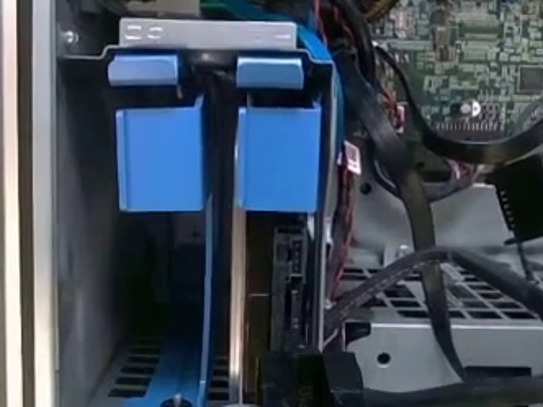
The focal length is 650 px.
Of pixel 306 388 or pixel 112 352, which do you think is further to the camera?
pixel 112 352

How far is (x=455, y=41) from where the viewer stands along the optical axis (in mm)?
292

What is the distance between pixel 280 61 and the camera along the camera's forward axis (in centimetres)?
15.9

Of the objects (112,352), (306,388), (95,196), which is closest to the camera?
(306,388)

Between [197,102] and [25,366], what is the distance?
7.8 centimetres

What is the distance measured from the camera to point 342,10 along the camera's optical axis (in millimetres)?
214

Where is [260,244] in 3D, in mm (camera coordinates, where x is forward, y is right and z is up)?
(171, -3, -11)

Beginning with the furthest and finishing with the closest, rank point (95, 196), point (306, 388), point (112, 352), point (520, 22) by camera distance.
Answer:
1. point (520, 22)
2. point (112, 352)
3. point (95, 196)
4. point (306, 388)

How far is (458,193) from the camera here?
12.38 inches

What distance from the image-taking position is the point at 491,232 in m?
0.316

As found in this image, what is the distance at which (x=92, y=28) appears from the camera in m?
0.170

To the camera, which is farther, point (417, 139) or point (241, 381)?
point (417, 139)

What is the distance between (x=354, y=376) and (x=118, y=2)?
0.120 meters

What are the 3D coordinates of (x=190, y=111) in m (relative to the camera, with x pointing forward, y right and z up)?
(0.160, -0.020, 0.023)

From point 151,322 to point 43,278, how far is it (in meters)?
0.122

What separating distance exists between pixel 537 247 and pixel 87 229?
0.669ft

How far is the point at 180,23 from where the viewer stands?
15.8cm

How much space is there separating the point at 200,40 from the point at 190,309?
0.157 m

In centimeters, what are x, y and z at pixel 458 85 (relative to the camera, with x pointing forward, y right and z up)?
(29.5, 8.5, 5.4)

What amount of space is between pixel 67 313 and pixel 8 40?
0.606ft

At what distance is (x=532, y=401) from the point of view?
0.223m

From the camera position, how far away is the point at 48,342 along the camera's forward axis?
0.517 ft

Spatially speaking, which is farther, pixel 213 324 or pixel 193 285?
pixel 193 285
